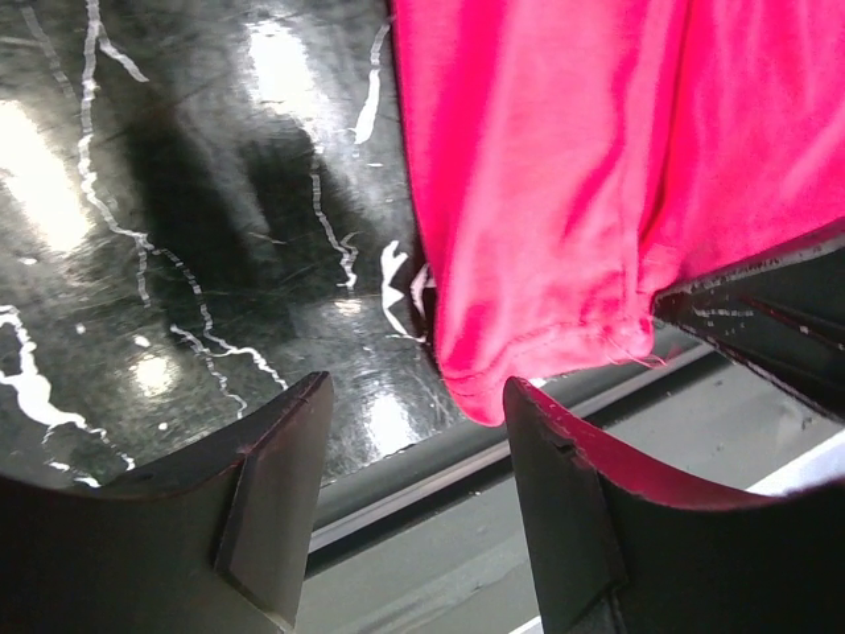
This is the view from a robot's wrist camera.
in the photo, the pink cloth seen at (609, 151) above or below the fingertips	above
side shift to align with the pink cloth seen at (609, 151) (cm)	right 6.4
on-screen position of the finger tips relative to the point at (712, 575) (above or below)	above
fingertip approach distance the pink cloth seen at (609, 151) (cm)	7.4
